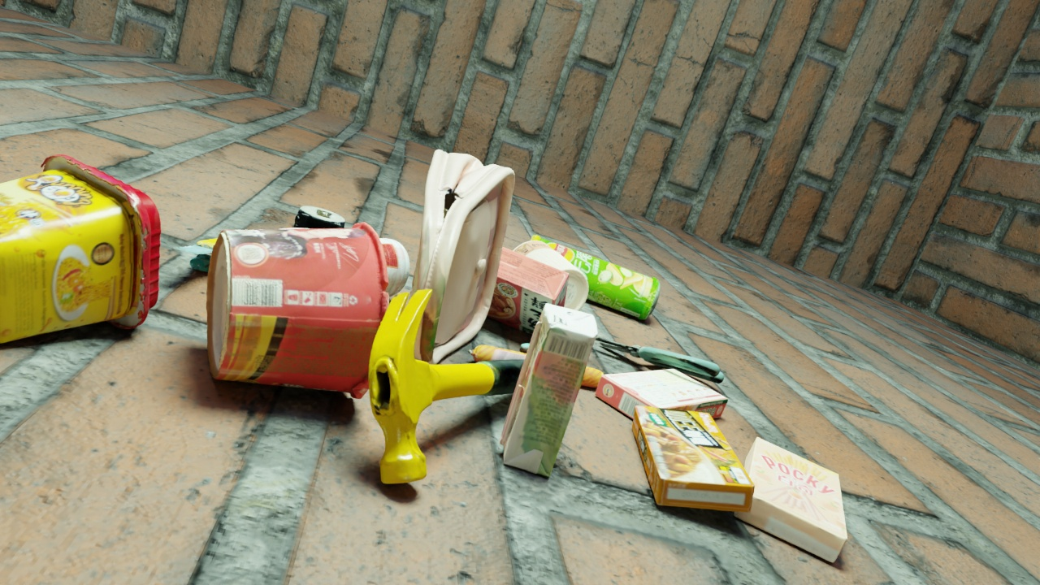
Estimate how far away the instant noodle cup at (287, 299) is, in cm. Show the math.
Opposite edges: (206, 307), (386, 307)
Actual span parallel to the image plane ≈ 13.6 cm
Apparent span = 386 − 206 = 180 px
Focal length ≈ 750 px
Depth = focal length × actual span ÷ apparent span = 750 × 13.6 ÷ 180 = 56.7 cm
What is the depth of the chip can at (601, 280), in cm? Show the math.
Opposite edges: (531, 238), (659, 286)
Actual span parallel to the image plane ≈ 21.8 cm
Apparent span = √((659 − 531)² + (286 − 238)²) = 137 px
Depth = focal length × actual span ÷ apparent span = 750 × 21.8 ÷ 137 = 119.3 cm
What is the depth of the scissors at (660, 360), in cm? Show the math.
Opposite edges: (597, 340), (723, 374)
Actual span parallel to the image plane ≈ 16.5 cm
Apparent span = √((723 − 597)² + (374 − 340)²) = 131 px
Depth = focal length × actual span ÷ apparent span = 750 × 16.5 ÷ 131 = 94.5 cm
